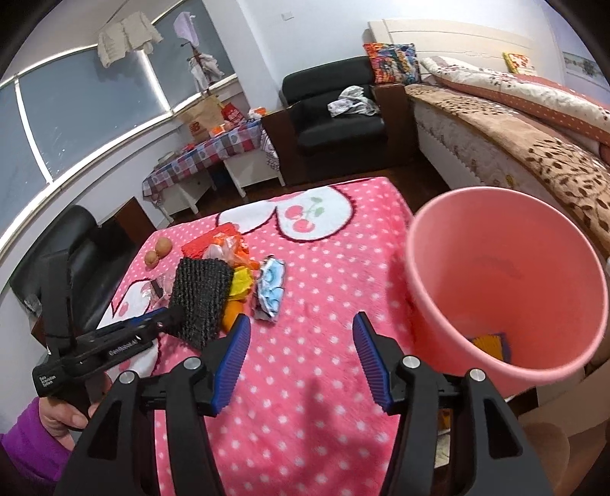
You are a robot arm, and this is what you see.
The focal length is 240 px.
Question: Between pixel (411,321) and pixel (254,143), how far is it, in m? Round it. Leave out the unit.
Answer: 1.54

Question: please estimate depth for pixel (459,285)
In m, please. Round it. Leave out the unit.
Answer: 0.28

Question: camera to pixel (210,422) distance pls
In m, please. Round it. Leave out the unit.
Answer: 0.16

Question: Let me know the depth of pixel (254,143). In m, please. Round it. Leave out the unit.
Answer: 1.41

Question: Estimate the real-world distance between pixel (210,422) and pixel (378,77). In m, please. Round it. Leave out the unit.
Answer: 1.89

